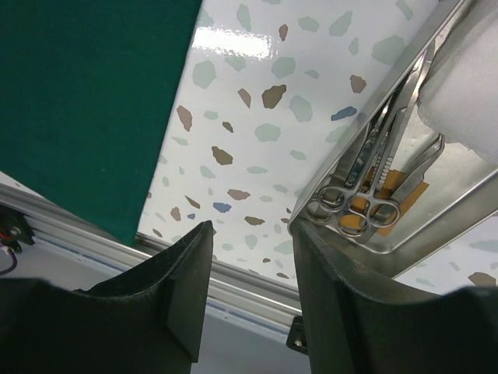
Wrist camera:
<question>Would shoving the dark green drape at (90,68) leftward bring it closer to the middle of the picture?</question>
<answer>No</answer>
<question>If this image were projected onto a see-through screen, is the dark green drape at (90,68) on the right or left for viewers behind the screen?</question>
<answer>Right</answer>
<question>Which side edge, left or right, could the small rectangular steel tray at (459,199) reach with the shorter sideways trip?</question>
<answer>Right</answer>
